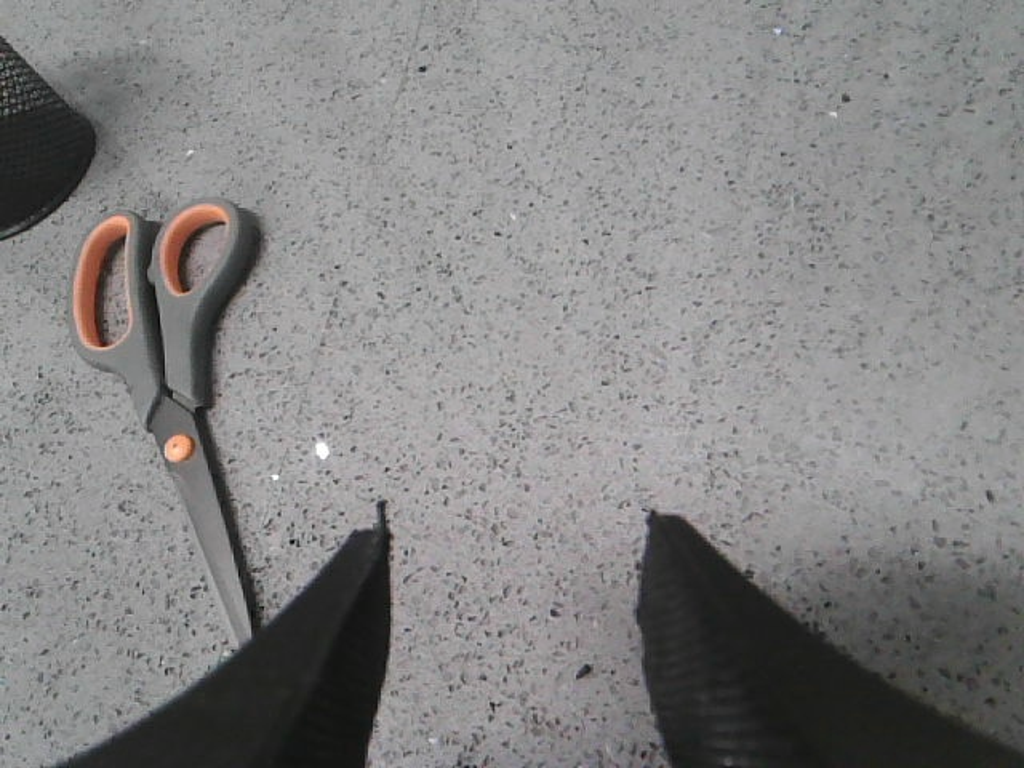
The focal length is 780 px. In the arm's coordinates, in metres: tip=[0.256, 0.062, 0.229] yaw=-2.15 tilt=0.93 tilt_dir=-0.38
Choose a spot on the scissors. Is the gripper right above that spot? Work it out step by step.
Scissors: at (165, 344)
Going straight down, the gripper lands at: (634, 694)
Gap right in the image ≈ -0.158 m
Gap up in the image ≈ 0.131 m
Image right, in the arm's axes = (cos(yaw), sin(yaw)) = (cos(-2.15), sin(-2.15)) = (-0.547, -0.837)
Image up, in the arm's axes = (-sin(yaw), cos(yaw)) = (0.837, -0.547)
Move = gap right × image right + gap up × image up = -0.158 × (-0.547, -0.837) + 0.131 × (0.837, -0.547) = (0.196, 0.061) m
New position = tip + move = (0.256, 0.062) + (0.196, 0.061) = (0.452, 0.123) m
Distance to move = √(0.196² + 0.061²) = 0.205 m
Lined up (within 0.02 m)? 0.205 ≥ 0.02, so no
